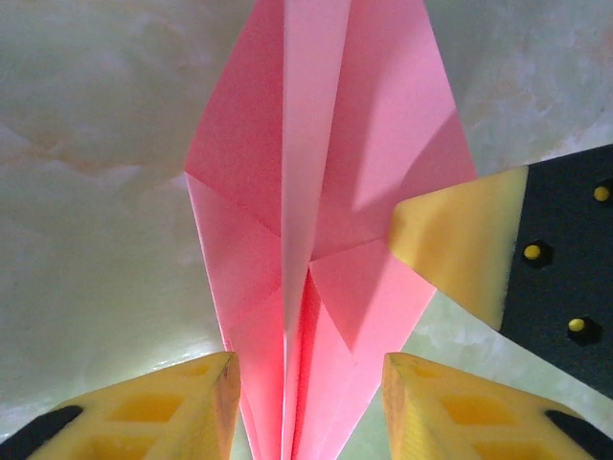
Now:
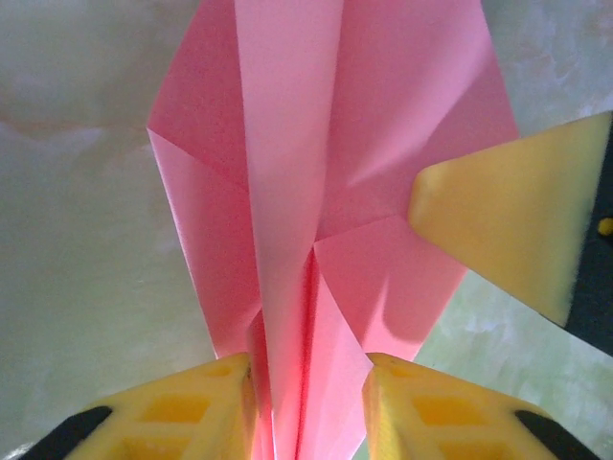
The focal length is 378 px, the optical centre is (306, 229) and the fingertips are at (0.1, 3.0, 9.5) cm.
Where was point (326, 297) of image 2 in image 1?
[320, 309]
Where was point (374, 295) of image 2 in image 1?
[361, 308]
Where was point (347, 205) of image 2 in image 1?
[337, 231]
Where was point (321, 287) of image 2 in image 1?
[315, 300]
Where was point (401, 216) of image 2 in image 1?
[382, 240]
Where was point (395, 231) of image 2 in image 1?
[377, 253]
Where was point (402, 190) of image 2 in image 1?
[383, 219]
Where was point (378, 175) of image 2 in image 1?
[363, 207]
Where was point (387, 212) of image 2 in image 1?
[371, 237]
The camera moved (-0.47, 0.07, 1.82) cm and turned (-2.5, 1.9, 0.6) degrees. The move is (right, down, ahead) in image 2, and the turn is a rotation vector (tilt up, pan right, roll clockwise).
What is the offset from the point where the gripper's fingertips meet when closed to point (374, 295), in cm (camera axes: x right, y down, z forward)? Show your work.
In image 1: (361, 308)
Lens distortion: small
Corrected for the turn = (361, 308) rotated by (2.5, -1.9, -0.6) degrees = (349, 290)
Shift in x = 349 − 374 = -25 px
Pixels from centre = 349 − 306 = 43 px
Depth = (focal length × move right − pixels from centre × move ahead) ÷ shift = (378 × (-0.47) − 43 × 1.82) ÷ (-25) = (-177.66 − 78.26) ÷ (-25) = -255.92 ÷ (-25) = 10.2 cm
Right of the camera = (x − centre x) × depth ÷ focal length = (374 − 306) × 10.2 ÷ 378 = 1.8 cm
Down from the camera = (y − centre y) × depth ÷ focal length = (295 − 229) × 10.2 ÷ 378 = 1.8 cm
From the fingertips = (right, down, depth) − fingertips = (1.8, 1.8, 10.2) − (0.1, 3.0, 9.5) = (1.7, -1.2, 0.7) cm
Between the fingers? maybe
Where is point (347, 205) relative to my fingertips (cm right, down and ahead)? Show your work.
In image 1: (337, 231)
Lens distortion: small
Corrected for the turn = (337, 231) rotated by (2.5, -1.9, -0.6) degrees = (324, 214)
Shift in x = 324 − 347 = -23 px
Pixels from centre = 324 − 306 = 18 px
Depth = (focal length × move right − pixels from centre × move ahead) ÷ shift = (378 × (-0.47) − 18 × 1.82) ÷ (-23) = (-177.66 − 32.76) ÷ (-23) = -210.42 ÷ (-23) = 9.1 cm
Right of the camera = (x − centre x) × depth ÷ focal length = (347 − 306) × 9.1 ÷ 378 = 1.0 cm
Down from the camera = (y − centre y) × depth ÷ focal length = (205 − 229) × 9.1 ÷ 378 = -0.6 cm
From the fingertips = (right, down, depth) − fingertips = (1.0, -0.6, 9.1) − (0.1, 3.0, 9.5) = (0.9, -3.6, -0.4) cm
Between the fingers? no
